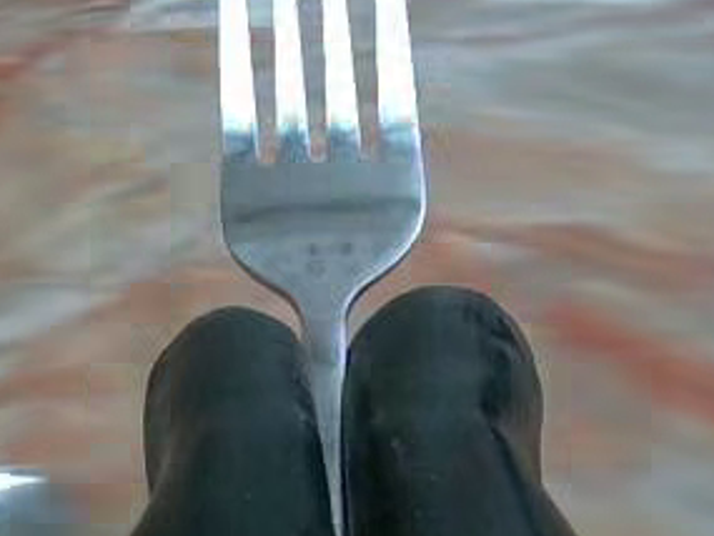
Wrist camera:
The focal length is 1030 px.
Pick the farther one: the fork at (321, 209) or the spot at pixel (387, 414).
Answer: The fork at (321, 209)
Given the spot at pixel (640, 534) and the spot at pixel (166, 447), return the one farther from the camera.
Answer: The spot at pixel (640, 534)
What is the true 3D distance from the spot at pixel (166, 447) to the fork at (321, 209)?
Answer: 43 millimetres
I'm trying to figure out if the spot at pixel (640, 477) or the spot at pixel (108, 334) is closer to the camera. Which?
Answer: The spot at pixel (640, 477)
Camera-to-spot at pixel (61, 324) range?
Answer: 307 millimetres
